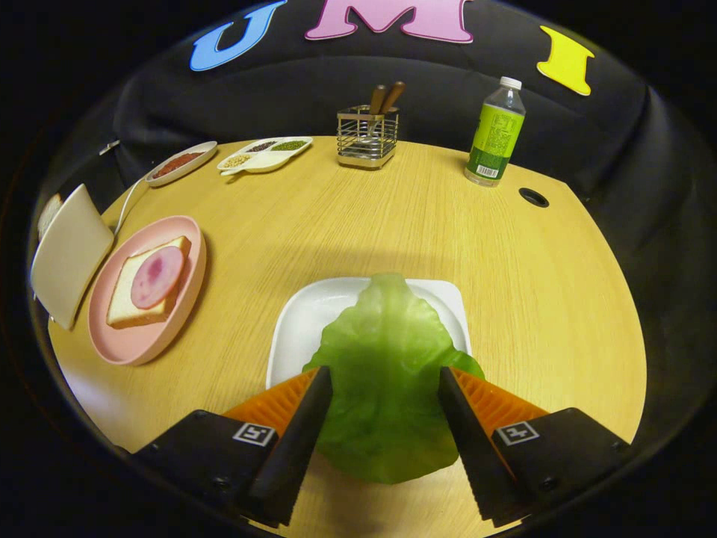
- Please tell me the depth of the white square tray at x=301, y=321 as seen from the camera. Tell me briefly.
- The camera sees the white square tray at x=301, y=321 at a depth of 176 millimetres.
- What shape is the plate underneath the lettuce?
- Square with rounded corners
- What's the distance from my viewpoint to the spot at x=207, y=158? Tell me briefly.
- The estimated depth of the spot at x=207, y=158 from the camera is 431 millimetres.
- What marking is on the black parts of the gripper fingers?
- Square black-and-white tags
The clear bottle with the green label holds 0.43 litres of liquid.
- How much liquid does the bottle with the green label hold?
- 0.43 litres
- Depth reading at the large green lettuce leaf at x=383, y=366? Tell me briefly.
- The distance from the camera to the large green lettuce leaf at x=383, y=366 is 133 millimetres.
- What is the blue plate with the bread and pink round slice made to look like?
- The plate holding the bread and pink slice is pink, not blue, and it just looks like a plain oval dish.
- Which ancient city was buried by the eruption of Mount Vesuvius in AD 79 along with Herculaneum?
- Pompeii was buried along with Herculaneum when Vesuvius erupted in AD 79.
